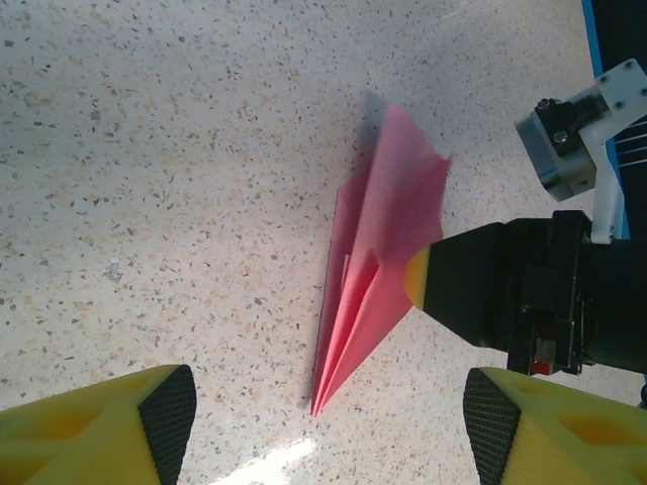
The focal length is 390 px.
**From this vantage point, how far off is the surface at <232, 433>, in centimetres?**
The depth is 19.8 cm.

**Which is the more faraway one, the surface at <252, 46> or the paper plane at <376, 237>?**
The paper plane at <376, 237>, I'd say.

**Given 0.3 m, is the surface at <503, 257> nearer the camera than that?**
yep

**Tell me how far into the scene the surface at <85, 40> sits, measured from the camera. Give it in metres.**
Around 0.177 m.

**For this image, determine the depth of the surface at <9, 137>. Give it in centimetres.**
Around 15.7 cm.

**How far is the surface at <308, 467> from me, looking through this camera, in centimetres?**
22.2 cm.

